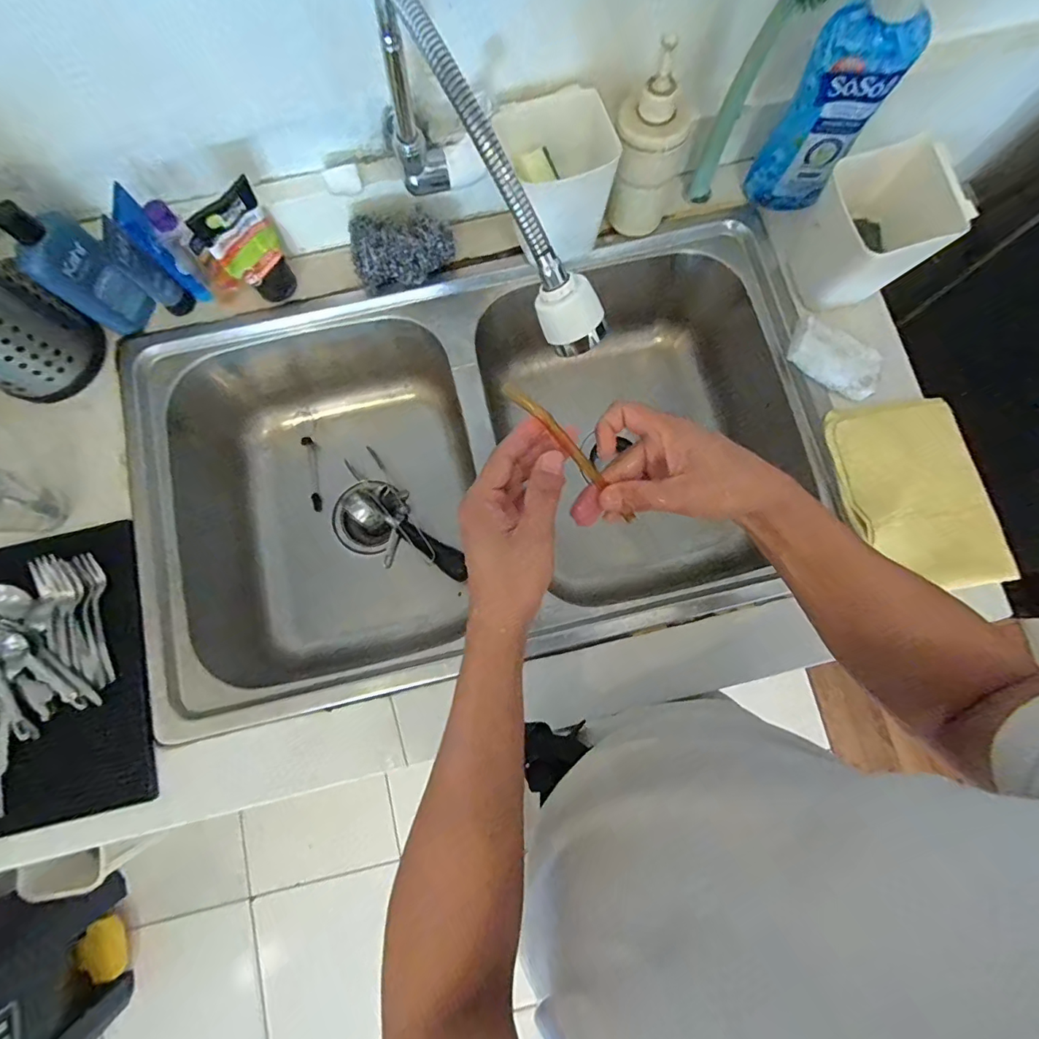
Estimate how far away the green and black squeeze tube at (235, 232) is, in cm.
55.2
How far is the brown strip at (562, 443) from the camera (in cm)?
34.8
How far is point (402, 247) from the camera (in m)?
0.546
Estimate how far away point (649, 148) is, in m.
0.487
